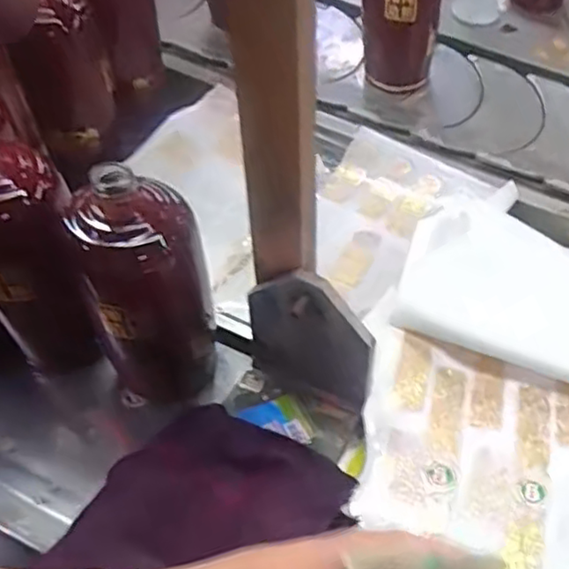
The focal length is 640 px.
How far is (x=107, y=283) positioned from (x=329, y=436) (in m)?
0.192

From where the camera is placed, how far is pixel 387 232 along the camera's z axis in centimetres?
62.8

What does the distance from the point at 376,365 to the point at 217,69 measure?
45.1 centimetres

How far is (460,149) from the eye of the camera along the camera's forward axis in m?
0.676

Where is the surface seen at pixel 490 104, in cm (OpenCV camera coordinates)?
(23.5, -20.4, 72.3)

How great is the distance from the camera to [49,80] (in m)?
0.762

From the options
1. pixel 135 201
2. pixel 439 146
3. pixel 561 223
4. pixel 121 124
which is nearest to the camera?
pixel 135 201

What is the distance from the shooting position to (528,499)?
1.423ft

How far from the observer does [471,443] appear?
47.0 centimetres

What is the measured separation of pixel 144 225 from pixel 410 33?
0.435 m

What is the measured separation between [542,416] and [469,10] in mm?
561

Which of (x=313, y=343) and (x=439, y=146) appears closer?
(x=313, y=343)

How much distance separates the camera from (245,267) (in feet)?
1.988

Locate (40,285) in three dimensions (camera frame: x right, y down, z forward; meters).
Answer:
(-0.154, 0.003, 0.462)

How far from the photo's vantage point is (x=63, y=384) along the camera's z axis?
55.7 centimetres

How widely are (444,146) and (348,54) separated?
0.748ft

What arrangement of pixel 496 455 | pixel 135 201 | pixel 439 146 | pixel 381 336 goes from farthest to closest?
pixel 439 146 > pixel 381 336 > pixel 496 455 > pixel 135 201

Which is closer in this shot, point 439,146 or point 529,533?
point 529,533

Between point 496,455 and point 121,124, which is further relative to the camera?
point 121,124

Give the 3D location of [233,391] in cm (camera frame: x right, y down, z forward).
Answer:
(-3.7, 8.5, 51.7)

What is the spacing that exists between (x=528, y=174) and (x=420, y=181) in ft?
0.382

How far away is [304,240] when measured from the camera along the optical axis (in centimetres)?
43.0

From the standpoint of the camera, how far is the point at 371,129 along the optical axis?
697 millimetres
